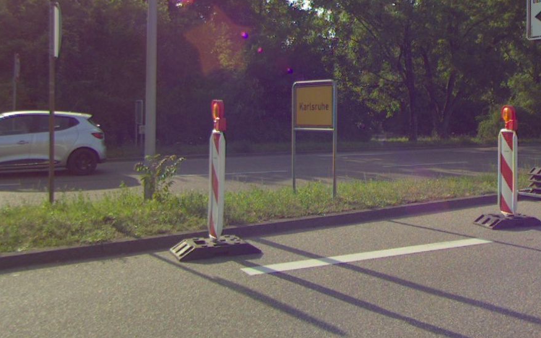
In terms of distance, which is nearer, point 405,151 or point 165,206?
point 165,206

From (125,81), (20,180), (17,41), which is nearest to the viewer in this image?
(20,180)

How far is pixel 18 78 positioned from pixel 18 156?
703cm

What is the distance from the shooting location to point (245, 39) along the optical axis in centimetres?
2731

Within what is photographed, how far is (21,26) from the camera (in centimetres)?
2307

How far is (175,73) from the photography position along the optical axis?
24.5 meters

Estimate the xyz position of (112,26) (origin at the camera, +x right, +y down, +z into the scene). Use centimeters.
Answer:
(-555, -491, 2205)

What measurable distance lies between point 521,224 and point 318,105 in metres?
3.29

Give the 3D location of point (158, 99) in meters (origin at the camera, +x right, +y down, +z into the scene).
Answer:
(-4.18, -2.59, 23.56)

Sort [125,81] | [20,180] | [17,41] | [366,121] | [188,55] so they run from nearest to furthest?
[20,180], [17,41], [125,81], [188,55], [366,121]

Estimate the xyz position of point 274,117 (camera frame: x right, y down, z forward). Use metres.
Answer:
(0.21, -2.22, 27.08)

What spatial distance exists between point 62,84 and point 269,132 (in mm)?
8235

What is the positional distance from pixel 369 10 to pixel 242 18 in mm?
7209

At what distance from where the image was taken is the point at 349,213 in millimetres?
8021

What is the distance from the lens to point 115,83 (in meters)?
23.3

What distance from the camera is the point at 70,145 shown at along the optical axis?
14676mm

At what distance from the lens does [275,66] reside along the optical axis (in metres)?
27.5

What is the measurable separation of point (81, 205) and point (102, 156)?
24.1 ft

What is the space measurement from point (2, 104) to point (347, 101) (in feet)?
60.6

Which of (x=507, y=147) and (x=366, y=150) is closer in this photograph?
(x=507, y=147)

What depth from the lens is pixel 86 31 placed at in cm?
2266

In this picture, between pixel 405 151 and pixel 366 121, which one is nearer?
pixel 405 151

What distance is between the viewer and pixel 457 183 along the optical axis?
32.4ft
